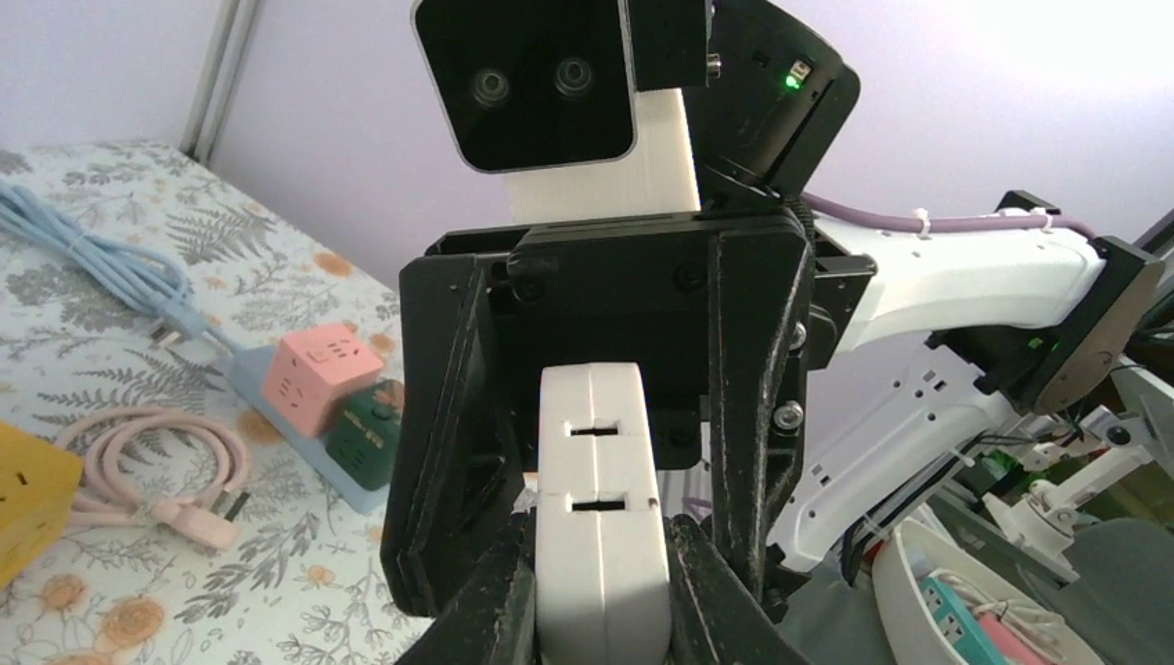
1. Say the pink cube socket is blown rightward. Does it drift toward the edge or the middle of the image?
the middle
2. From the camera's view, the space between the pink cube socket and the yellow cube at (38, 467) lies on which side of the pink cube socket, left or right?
left
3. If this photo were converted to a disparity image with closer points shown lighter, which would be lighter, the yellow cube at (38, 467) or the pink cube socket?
the yellow cube
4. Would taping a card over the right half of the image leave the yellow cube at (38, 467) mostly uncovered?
yes
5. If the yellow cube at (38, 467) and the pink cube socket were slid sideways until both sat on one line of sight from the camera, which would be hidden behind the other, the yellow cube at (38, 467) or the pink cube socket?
the pink cube socket
